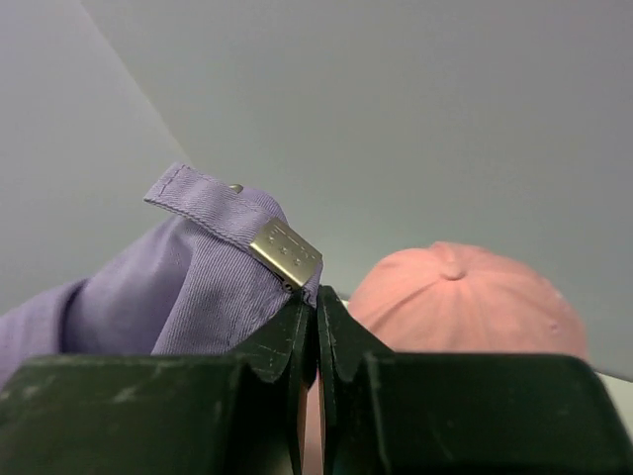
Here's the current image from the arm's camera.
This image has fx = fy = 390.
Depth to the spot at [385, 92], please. 47.2 cm
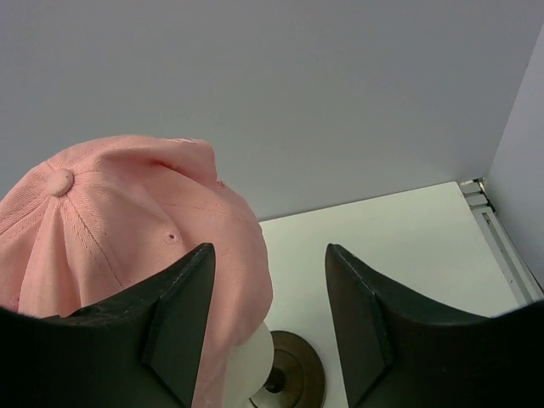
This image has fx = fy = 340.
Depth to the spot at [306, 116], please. 51.2 cm
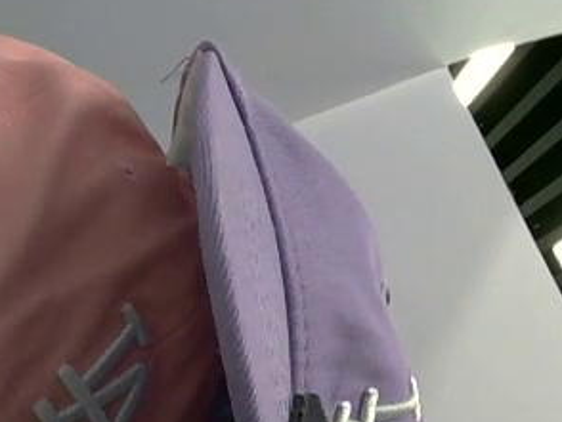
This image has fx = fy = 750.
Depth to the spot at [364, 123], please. 93.4 cm
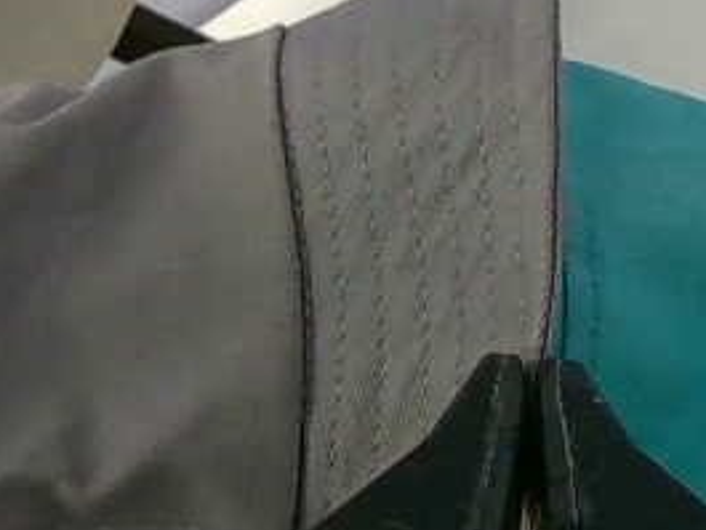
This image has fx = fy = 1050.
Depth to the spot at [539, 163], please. 15.6 cm
